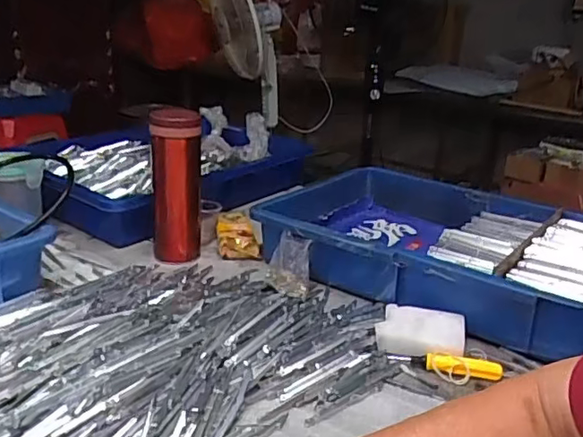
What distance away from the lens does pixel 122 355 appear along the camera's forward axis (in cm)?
48.3

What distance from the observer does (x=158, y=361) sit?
481 mm

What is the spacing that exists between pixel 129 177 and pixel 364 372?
0.440 metres

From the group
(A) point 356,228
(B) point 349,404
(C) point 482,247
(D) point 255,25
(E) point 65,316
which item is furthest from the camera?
(D) point 255,25

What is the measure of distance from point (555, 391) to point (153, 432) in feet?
0.901

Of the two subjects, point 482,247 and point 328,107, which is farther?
point 328,107

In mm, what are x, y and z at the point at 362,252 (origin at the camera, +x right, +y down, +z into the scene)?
(76, 37, 616)

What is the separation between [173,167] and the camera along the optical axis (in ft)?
2.268

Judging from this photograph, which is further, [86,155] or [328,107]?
[328,107]

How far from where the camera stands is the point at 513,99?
173.2 centimetres

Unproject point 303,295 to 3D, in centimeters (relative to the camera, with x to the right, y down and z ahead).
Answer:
(1.3, 8.5, 64.5)

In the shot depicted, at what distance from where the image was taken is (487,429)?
1.031 ft

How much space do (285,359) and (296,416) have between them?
0.059 metres

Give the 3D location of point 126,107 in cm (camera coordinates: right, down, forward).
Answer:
(-74.2, -49.9, 266.0)

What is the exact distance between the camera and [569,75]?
164.1 centimetres

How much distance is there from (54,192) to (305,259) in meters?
0.348

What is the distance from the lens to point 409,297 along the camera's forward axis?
591mm

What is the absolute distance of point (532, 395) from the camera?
0.323 meters

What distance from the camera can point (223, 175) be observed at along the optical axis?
33.58 inches

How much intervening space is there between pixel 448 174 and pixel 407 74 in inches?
17.00

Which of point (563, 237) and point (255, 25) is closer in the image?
point (563, 237)

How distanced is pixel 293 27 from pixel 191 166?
4.700ft

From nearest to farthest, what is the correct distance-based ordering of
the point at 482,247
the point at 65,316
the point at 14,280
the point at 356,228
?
the point at 65,316 < the point at 14,280 < the point at 482,247 < the point at 356,228
